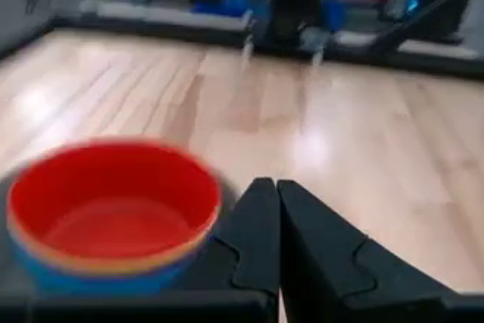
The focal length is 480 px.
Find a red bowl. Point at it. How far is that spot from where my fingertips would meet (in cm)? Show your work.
Where the fingertips would meet: at (277, 205), depth ≈ 11.0 cm
Red bowl: at (114, 203), depth ≈ 32.0 cm
Ahead = object depth − fingertip depth = 32.0 − 11.0 = 21.0 cm
Right of the fingertips ≈ -9.0 cm
Down from the fingertips ≈ 3.6 cm
Straight-line distance = √(ahead² + right² + down²) = √(21.0² + (-9.0)² + 3.6²) = 23.1 cm
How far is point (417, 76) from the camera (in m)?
0.742
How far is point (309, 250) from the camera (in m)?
0.073
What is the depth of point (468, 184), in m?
0.460
